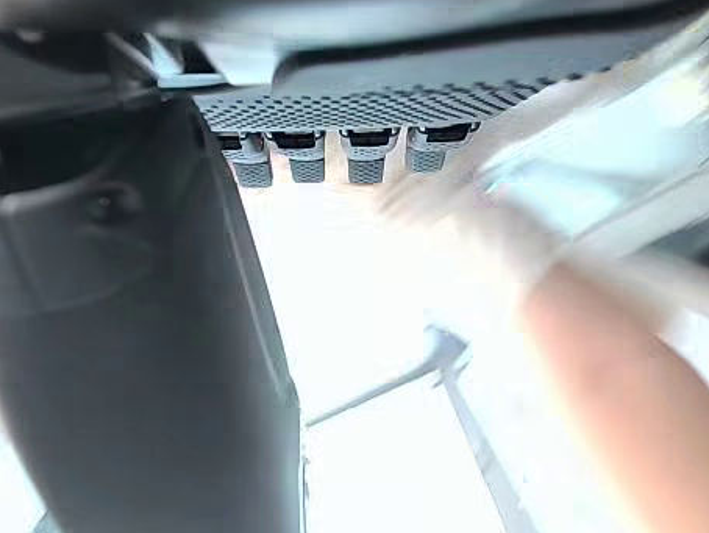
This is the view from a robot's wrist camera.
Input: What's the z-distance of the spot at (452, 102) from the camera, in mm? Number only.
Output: 72
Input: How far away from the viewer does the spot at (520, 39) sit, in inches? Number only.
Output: 2.1
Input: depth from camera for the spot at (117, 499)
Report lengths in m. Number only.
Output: 0.060
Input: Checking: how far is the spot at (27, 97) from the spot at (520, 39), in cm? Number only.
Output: 5.4
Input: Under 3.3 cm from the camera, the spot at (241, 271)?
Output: no
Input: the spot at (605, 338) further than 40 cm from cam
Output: no
